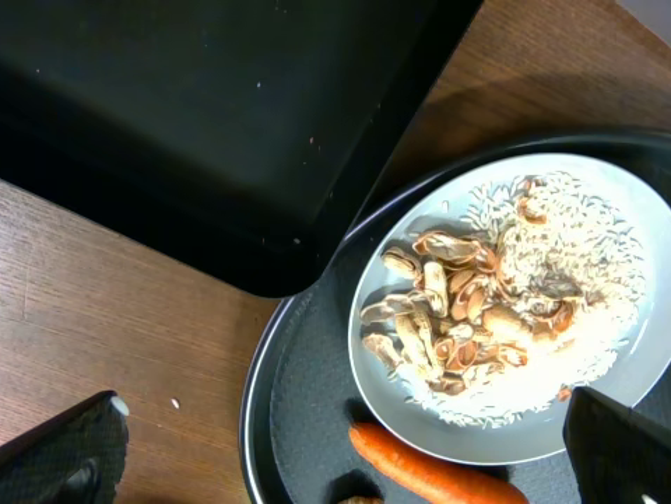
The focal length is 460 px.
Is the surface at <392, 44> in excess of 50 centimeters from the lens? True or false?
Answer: False.
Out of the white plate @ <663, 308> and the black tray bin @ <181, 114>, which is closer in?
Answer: The black tray bin.
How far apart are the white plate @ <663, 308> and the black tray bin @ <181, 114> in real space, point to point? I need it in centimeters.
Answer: 27.7 centimeters.
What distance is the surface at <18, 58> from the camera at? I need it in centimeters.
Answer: 20.3 centimeters.
